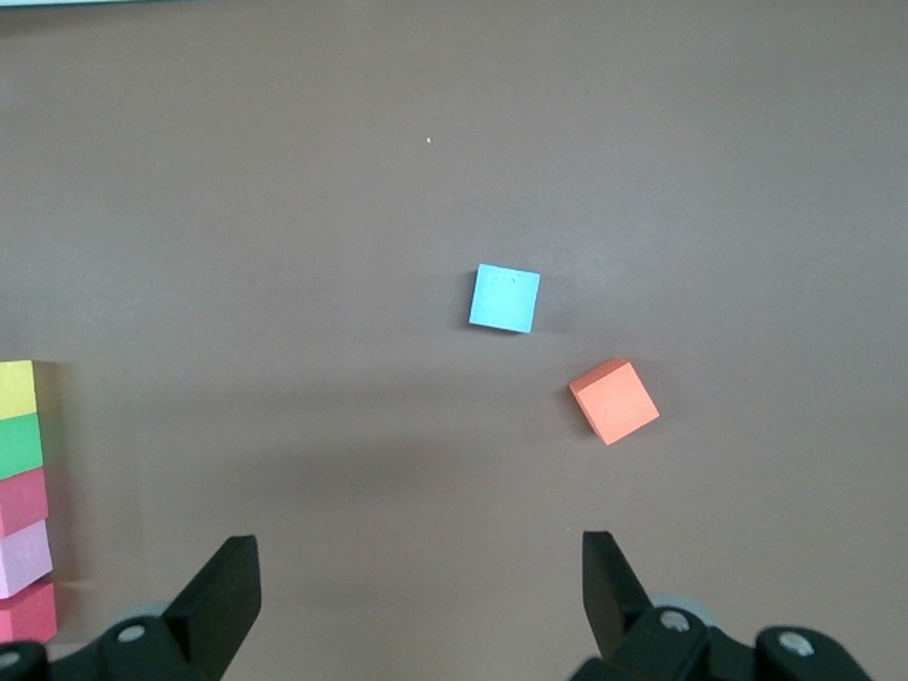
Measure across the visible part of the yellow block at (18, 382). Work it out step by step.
Physical size: about 5.9 cm
Edges: (18, 362), (18, 416)
Size in the image = 416 - 362 = 54 px
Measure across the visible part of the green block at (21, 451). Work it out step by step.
Physical size: about 6.2 cm
Edges: (21, 416), (21, 473)
Size in the image = 473 - 416 = 57 px
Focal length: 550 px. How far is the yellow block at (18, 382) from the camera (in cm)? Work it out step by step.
Depth = focal length * physical size / size in the image = 550 * 5.9 / 54 = 60.1 cm
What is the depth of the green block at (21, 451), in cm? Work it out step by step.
Depth = focal length * physical size / size in the image = 550 * 6.2 / 57 = 59.8 cm
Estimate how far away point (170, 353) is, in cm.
61.1
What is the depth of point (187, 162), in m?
0.601
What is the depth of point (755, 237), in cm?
58.8
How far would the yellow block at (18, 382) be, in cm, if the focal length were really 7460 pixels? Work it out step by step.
Depth = focal length * physical size / size in the image = 7460 * 5.9 / 54 = 815.1 cm
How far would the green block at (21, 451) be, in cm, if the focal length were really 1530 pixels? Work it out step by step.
Depth = focal length * physical size / size in the image = 1530 * 6.2 / 57 = 166.4 cm
